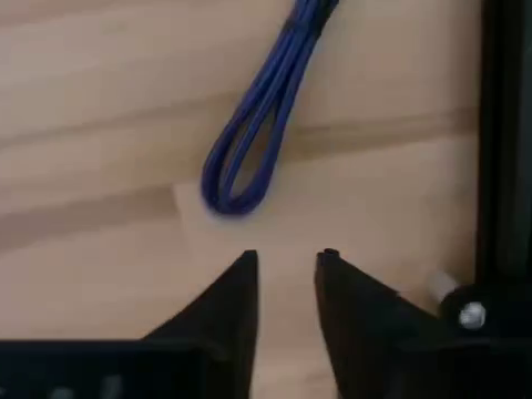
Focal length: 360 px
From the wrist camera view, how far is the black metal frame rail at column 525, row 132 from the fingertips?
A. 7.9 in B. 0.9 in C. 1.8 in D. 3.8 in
D.
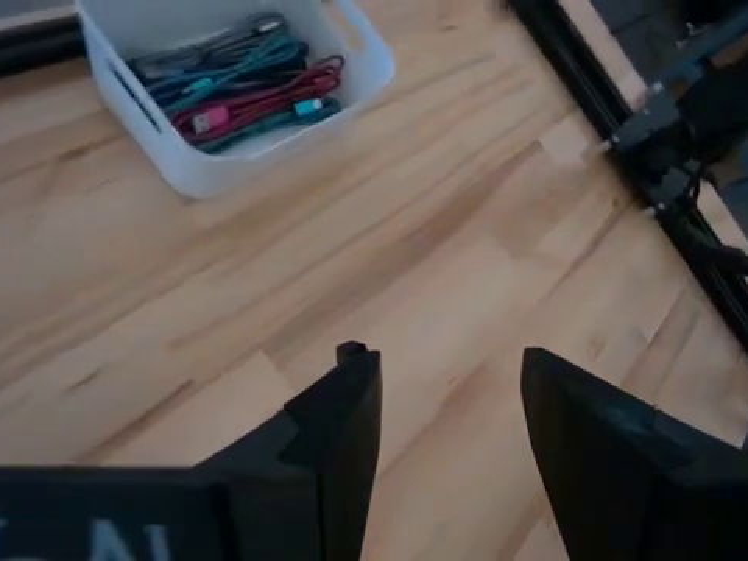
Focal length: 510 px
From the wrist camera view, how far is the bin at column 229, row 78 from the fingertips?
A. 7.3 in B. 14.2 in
B.
